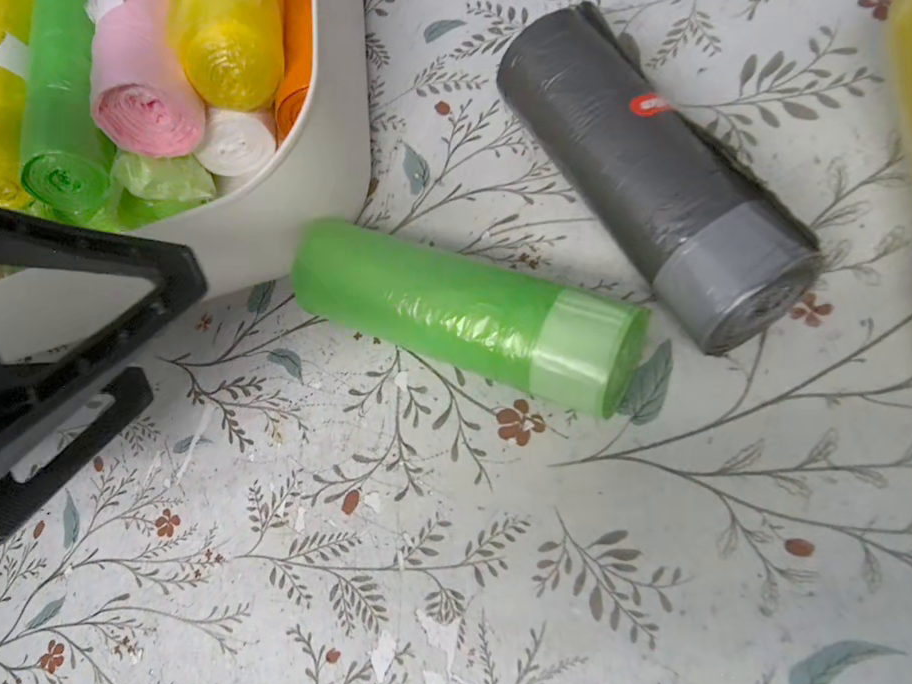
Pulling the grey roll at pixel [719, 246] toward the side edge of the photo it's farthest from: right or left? left
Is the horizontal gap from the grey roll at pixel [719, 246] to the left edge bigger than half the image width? yes
